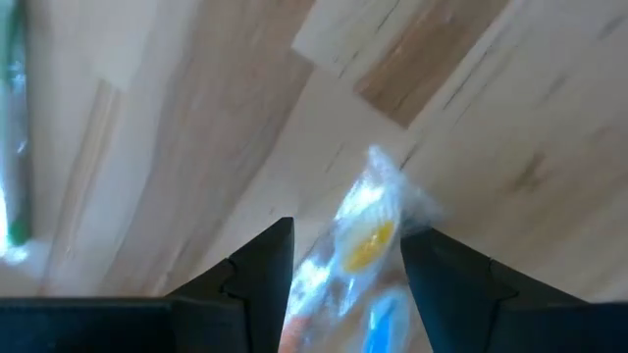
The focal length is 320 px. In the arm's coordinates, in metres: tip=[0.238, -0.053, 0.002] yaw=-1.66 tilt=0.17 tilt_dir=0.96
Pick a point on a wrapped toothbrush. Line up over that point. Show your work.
Wrapped toothbrush: pixel (373, 210)
Where the gripper would land: (347, 223)
Gap right in the picture ≈ 0.010 m
Gap up in the picture ≈ 0.006 m
Picture right, in the arm's axes = (cos(yaw), sin(yaw)) = (cos(-1.66), sin(-1.66)) = (-0.089, -0.996)
Picture up, in the arm's axes = (-sin(yaw), cos(yaw)) = (0.996, -0.089)
Move = gap right · picture right + gap up · picture up = 0.010 · (-0.089, -0.996) + 0.006 · (0.996, -0.089) = (0.005, -0.010) m
Target = tip + move = (0.238, -0.053) + (0.005, -0.010) = (0.243, -0.063) m
Length of the move = √(0.005² + (-0.010)²) = 0.011 m
Lined up before moving (within 0.02 m)? 0.011 < 0.02, so yes
